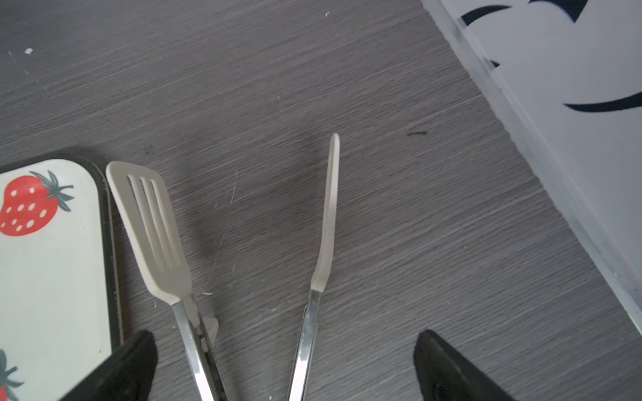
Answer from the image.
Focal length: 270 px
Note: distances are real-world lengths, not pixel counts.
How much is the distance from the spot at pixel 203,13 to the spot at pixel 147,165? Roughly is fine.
6 inches
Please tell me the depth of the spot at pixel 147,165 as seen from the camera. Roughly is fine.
9 inches
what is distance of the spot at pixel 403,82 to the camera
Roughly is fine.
10 inches
